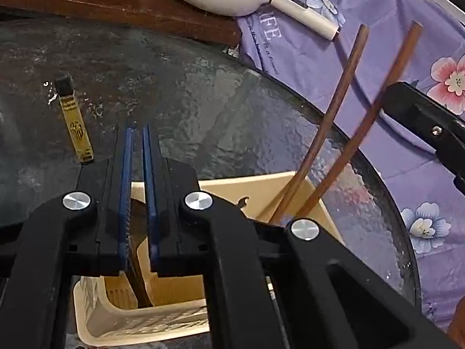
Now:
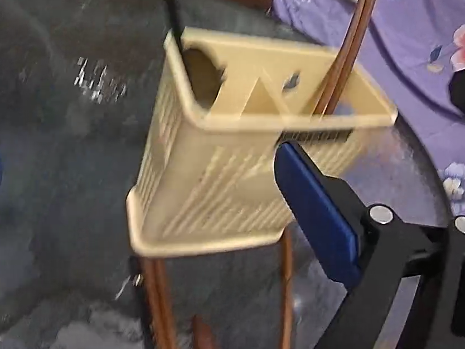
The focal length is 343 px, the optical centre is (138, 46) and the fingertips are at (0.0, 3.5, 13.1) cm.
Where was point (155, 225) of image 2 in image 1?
[97, 324]
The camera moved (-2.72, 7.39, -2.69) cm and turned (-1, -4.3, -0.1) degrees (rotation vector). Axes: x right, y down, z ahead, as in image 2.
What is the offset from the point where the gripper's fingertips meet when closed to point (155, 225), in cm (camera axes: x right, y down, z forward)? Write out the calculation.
In image 1: (97, 324)
Lens distortion: too large to triangulate
Depth by eye ≈ 20.1 cm
Right of the camera ≈ 1.1 cm
Down from the camera ≈ 11.6 cm
From the fingertips = (right, down, depth) - fingertips = (1.1, 11.6, 20.1) - (0.0, 3.5, 13.1) = (1.1, 8.1, 7.0) cm
Would closing now pinch that exact spot? no
